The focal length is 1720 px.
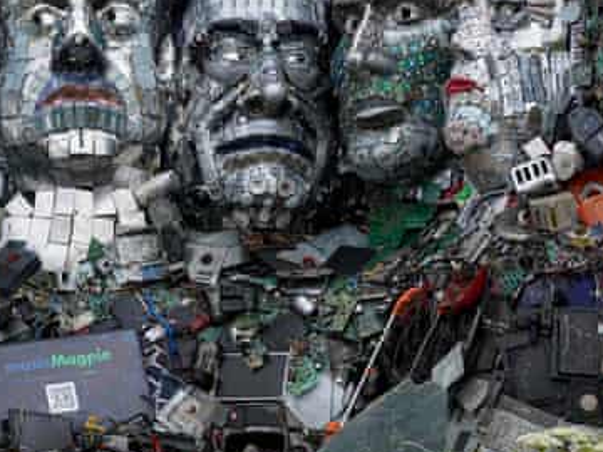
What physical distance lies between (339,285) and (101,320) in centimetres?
198

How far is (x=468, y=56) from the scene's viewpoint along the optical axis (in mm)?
13262

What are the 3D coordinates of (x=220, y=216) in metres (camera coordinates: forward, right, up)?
(14.45, -0.68, 0.08)

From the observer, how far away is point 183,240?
14.6 m

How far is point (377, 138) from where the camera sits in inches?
550

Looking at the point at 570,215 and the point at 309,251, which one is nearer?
the point at 570,215

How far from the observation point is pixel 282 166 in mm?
14050

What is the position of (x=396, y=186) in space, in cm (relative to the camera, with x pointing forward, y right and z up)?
(1426, 78, 33)

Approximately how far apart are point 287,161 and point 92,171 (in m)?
1.66

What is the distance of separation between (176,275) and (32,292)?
120 cm

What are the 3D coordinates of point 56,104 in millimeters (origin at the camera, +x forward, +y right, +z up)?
(14187, -2036, 1007)

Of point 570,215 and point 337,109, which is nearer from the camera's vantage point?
point 570,215

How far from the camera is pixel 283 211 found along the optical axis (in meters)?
14.1

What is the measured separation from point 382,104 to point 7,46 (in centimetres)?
328

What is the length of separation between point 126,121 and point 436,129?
8.46ft

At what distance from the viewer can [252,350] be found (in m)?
14.0

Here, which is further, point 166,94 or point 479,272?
point 166,94

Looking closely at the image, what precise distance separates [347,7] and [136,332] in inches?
125

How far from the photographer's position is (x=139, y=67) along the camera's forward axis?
47.5 feet

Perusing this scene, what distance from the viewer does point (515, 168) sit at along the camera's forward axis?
41.5 feet

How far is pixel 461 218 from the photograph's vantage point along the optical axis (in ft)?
43.6
